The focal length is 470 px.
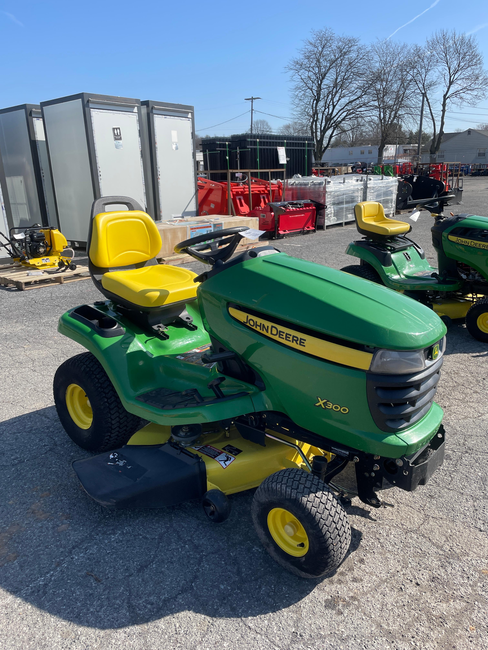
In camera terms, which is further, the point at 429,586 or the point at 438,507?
the point at 438,507

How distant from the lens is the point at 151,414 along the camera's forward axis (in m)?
2.26

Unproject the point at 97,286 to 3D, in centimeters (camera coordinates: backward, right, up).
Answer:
(-303, -95, 25)

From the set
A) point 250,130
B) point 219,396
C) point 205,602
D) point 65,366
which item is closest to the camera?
point 205,602

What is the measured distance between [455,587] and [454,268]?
363 cm

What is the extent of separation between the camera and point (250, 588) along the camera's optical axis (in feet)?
6.19

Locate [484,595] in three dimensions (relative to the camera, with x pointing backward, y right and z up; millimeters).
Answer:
(-1846, 949, -1067)

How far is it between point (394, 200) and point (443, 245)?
10678mm

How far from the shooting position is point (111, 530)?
2209 millimetres

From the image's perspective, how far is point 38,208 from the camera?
31.2ft

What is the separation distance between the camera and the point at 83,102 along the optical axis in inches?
313

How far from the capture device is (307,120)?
34312 millimetres

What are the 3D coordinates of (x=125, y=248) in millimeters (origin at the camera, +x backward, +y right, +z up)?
(-3150, -795, 518)

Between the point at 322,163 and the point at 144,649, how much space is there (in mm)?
32873

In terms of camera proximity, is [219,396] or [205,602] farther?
[219,396]

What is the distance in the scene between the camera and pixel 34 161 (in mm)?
9227

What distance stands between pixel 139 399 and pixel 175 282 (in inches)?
34.7

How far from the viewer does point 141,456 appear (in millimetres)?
2314

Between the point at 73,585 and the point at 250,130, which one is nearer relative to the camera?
the point at 73,585

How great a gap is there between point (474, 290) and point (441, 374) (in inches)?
53.1

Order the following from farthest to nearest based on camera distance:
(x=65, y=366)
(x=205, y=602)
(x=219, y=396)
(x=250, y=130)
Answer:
(x=250, y=130)
(x=65, y=366)
(x=219, y=396)
(x=205, y=602)

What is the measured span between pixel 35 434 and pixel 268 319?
194cm

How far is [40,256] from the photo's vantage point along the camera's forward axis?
24.5 feet
